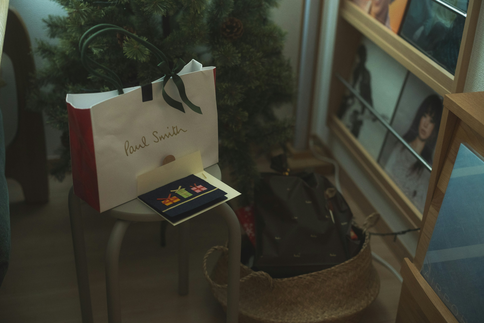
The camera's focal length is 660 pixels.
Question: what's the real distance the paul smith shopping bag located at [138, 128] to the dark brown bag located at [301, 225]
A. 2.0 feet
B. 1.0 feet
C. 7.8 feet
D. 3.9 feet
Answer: A

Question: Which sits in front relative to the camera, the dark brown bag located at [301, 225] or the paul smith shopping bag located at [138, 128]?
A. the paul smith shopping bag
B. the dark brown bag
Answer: A

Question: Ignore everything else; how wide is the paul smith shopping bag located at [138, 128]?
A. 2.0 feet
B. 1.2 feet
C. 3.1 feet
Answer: B

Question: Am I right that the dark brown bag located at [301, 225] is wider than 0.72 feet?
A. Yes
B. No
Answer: A

